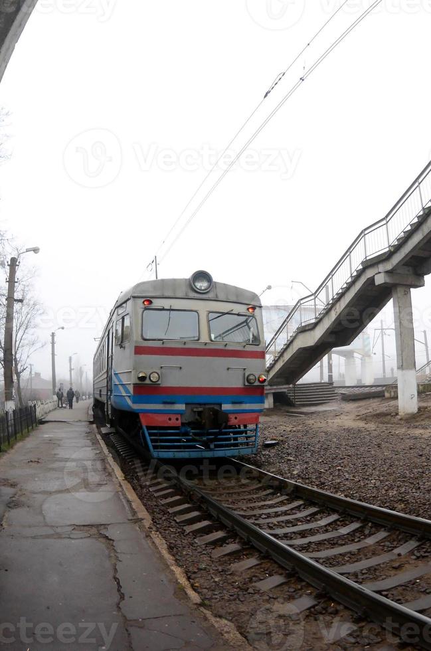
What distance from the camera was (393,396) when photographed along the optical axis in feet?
65.1

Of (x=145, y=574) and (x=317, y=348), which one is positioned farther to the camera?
(x=317, y=348)

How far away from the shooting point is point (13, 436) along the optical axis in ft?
45.0

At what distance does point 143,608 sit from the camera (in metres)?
3.71

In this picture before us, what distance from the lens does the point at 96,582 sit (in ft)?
13.7

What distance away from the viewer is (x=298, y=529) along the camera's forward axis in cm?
574

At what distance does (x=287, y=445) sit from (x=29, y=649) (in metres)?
9.26

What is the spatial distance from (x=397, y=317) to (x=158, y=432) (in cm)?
1031

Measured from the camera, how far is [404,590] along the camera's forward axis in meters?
4.11

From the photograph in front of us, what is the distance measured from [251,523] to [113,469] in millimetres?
3769

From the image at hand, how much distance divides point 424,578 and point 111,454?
8.79 meters

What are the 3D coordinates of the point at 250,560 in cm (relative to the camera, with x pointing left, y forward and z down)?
(-35, 491, 237)

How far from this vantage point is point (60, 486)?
7.73 meters

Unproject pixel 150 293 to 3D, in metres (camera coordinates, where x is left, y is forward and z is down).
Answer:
(1.22, 9.13, -0.59)

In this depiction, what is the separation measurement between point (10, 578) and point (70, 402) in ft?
108

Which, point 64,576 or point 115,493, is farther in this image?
point 115,493

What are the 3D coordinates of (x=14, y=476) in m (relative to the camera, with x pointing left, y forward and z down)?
(3.48, 8.41, 2.61)

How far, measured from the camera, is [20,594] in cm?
392

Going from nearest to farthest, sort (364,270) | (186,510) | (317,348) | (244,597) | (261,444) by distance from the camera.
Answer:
1. (244,597)
2. (186,510)
3. (261,444)
4. (364,270)
5. (317,348)

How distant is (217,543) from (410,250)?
11.2 meters

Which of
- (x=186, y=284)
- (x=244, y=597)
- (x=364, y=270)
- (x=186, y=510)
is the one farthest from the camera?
(x=364, y=270)

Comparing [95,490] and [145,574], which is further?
[95,490]

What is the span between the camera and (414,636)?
3.26 meters
